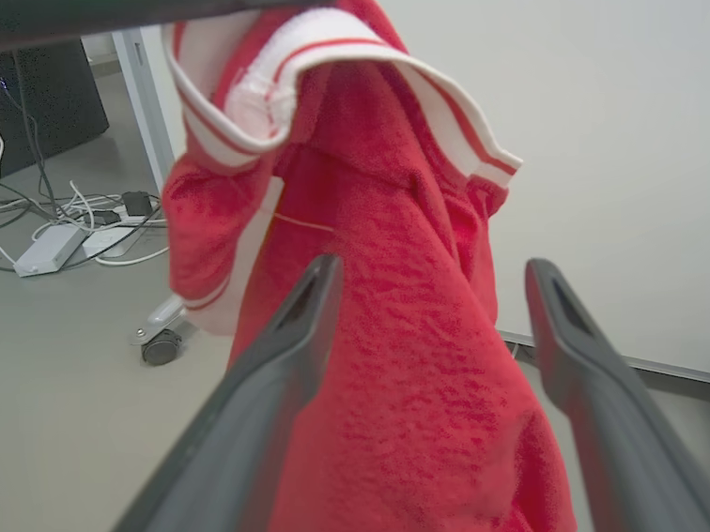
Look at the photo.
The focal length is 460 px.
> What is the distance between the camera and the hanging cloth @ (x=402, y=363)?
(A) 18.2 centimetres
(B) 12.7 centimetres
B
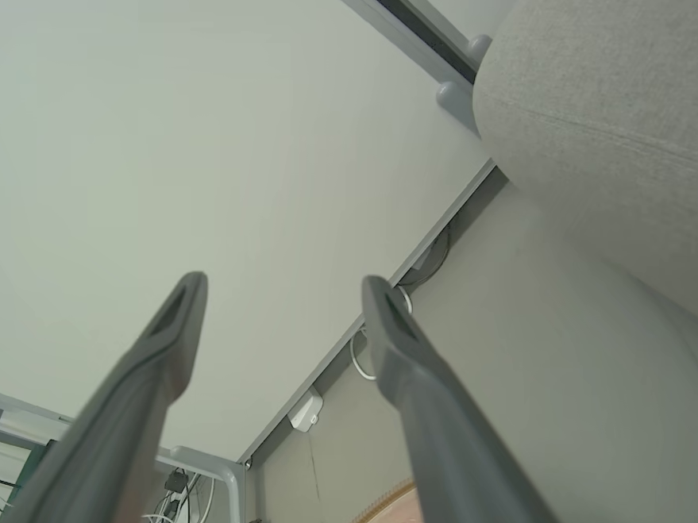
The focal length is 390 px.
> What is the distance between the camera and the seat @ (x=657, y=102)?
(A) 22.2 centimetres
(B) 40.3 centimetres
A
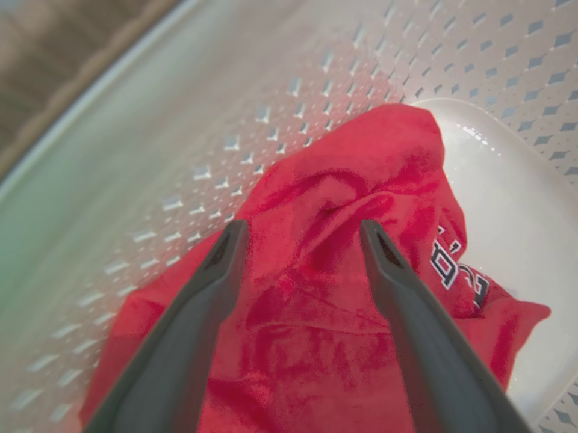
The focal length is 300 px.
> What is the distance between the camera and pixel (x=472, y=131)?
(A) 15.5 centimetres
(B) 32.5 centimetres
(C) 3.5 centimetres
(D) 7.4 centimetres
A
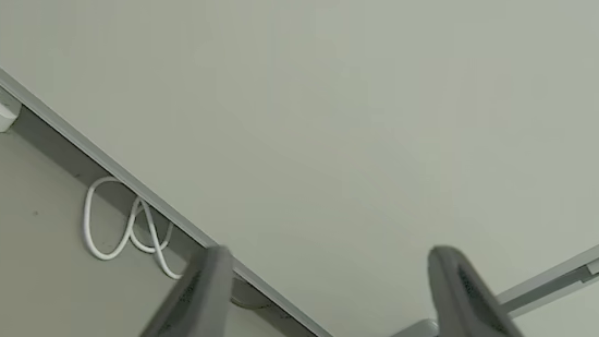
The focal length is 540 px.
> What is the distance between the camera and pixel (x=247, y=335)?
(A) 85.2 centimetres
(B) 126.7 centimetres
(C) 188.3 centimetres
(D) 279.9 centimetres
A
